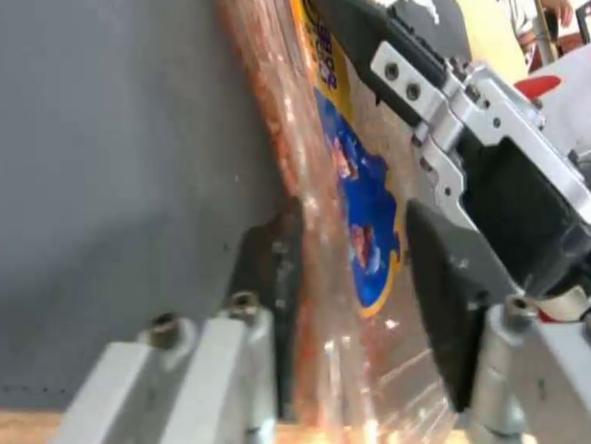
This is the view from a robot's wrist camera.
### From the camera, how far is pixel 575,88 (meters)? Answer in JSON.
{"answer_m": 0.364}

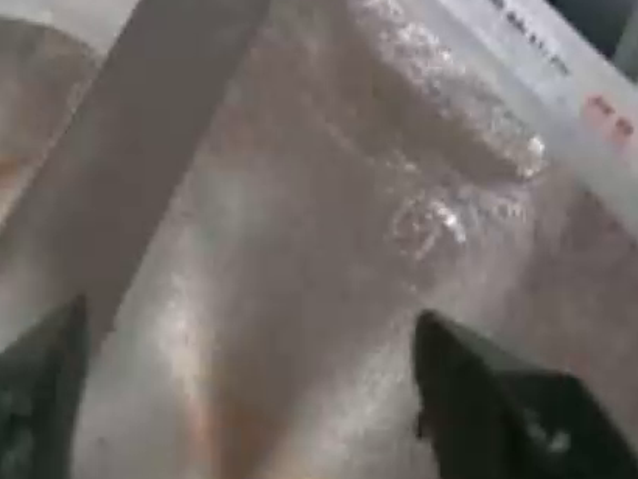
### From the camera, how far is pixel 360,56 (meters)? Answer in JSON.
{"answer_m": 0.313}

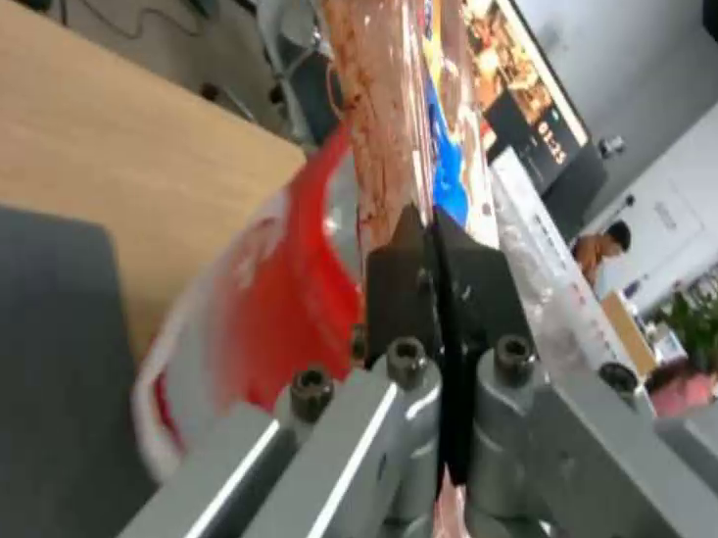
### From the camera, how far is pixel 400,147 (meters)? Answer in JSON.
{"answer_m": 0.133}

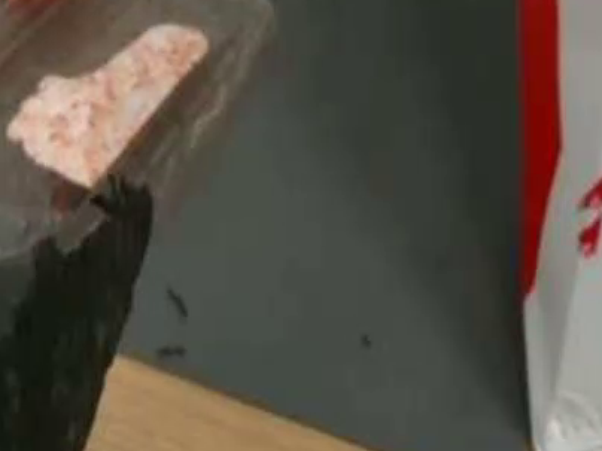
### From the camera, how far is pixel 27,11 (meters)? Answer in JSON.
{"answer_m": 0.406}

